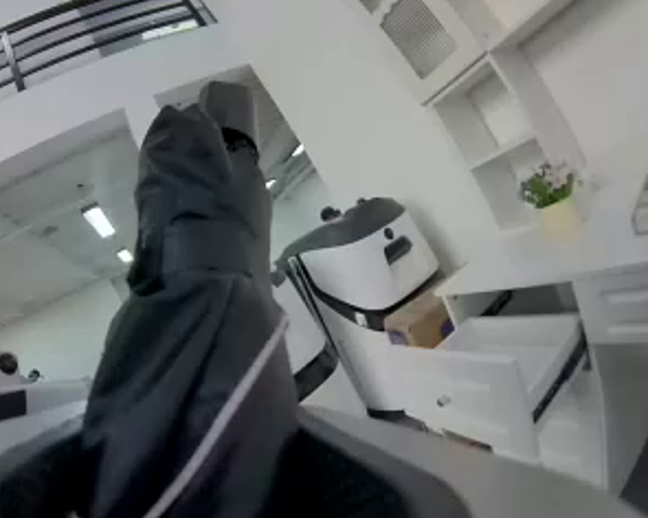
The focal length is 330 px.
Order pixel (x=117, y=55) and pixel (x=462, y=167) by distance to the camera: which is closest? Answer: pixel (x=462, y=167)
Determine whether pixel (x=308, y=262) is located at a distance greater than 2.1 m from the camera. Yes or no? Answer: no
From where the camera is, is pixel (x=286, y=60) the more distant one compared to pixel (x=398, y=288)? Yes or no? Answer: yes
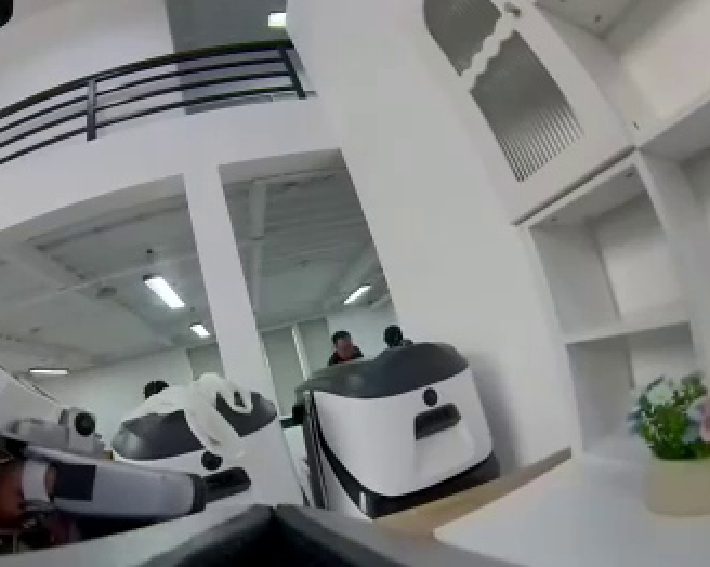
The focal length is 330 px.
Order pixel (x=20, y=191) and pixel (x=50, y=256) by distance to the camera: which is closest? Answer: pixel (x=20, y=191)
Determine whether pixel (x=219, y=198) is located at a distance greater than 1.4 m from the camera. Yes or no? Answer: yes
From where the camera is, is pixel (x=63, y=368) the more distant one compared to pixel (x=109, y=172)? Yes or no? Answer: yes
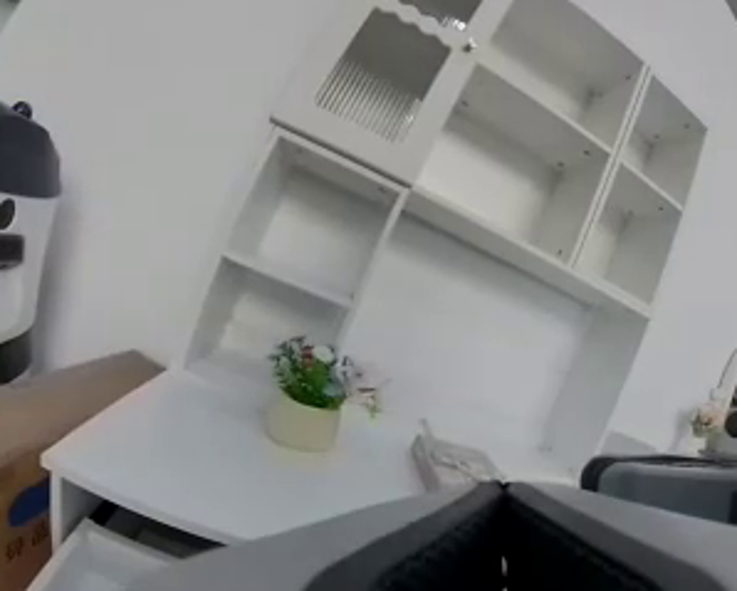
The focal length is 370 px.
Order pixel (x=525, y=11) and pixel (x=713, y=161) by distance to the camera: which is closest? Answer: pixel (x=525, y=11)
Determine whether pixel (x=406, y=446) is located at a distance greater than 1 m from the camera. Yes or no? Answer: no
